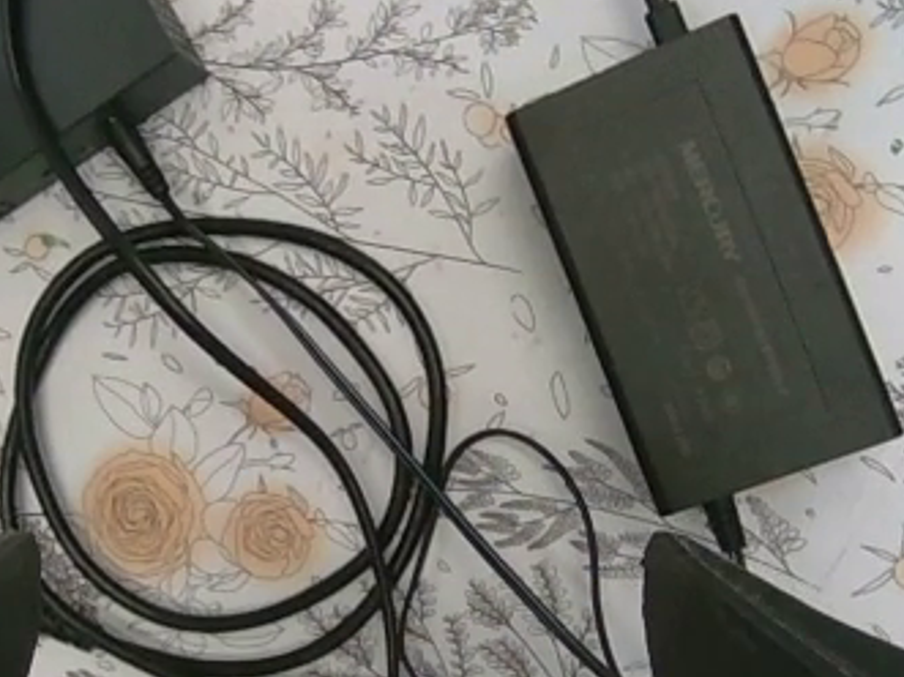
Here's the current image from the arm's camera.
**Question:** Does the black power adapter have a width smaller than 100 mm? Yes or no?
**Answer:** yes

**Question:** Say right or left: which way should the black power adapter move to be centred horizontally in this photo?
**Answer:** left

